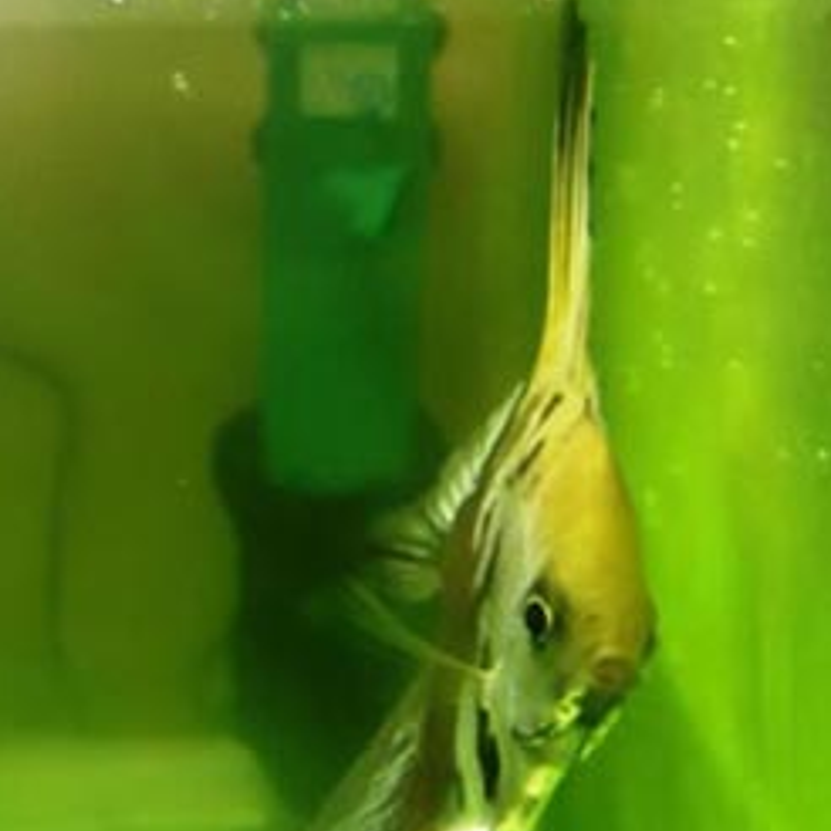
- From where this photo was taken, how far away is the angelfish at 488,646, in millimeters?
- 462 mm.
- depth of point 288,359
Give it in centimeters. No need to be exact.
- 81 cm.
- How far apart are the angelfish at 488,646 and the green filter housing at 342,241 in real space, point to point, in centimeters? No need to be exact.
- 35 cm.
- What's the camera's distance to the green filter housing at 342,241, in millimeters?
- 794 mm.
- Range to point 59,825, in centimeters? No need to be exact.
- 82 cm.
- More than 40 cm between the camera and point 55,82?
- Yes.
